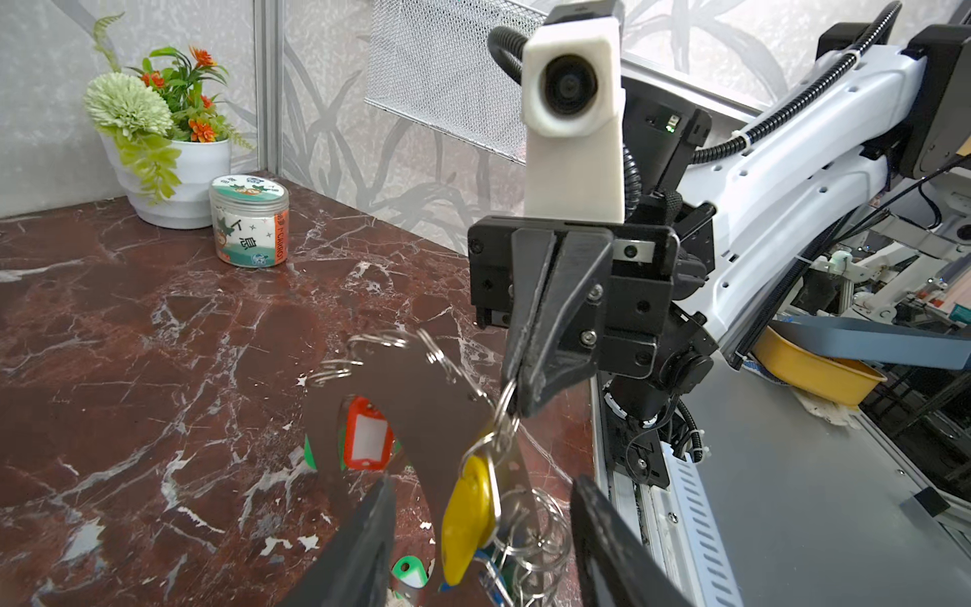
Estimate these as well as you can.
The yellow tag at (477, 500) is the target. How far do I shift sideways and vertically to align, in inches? 0.0in to the left, 0.5in down
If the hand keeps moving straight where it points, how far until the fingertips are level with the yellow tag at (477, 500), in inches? Approximately 0.3in
